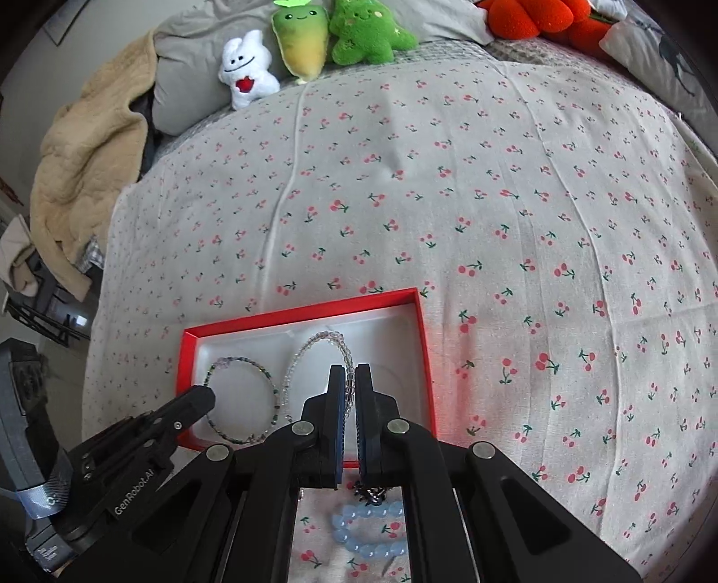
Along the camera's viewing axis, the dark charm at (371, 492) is 150 mm out.
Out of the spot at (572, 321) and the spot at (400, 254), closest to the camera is the spot at (572, 321).
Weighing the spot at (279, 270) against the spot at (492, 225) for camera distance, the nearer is the spot at (492, 225).
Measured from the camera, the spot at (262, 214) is 289 mm away.
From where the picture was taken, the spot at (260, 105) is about 359 mm away.
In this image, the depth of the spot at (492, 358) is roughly 167 mm.
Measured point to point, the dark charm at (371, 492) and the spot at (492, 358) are 121 mm apart.
